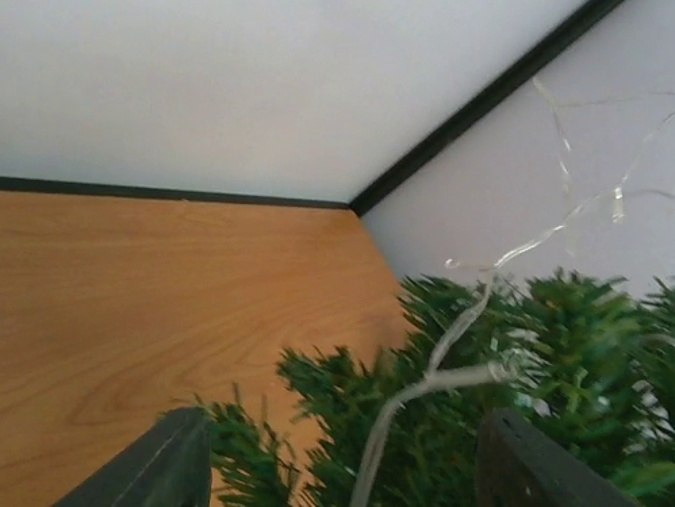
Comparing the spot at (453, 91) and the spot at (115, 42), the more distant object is the spot at (453, 91).
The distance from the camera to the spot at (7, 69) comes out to 0.363 m.
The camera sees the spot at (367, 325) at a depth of 0.724 m.
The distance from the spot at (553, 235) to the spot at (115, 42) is 0.669 m.
